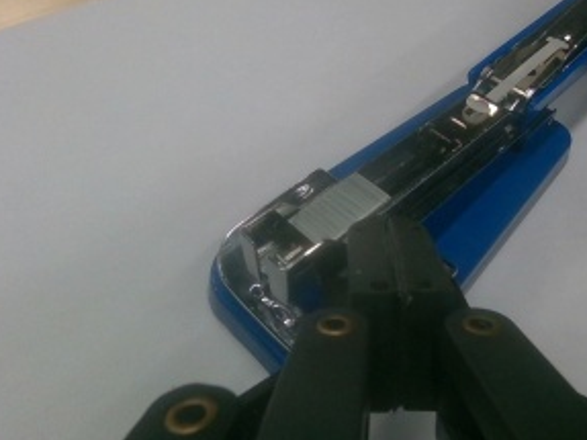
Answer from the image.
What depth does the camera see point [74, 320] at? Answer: About 12.8 centimeters.
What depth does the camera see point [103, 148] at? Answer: About 17.2 centimeters.
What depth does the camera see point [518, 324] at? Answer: About 11.9 centimeters.
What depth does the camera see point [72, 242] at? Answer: About 14.5 centimeters.
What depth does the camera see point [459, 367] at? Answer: About 6.2 centimeters.
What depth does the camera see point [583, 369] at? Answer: About 11.0 centimeters.
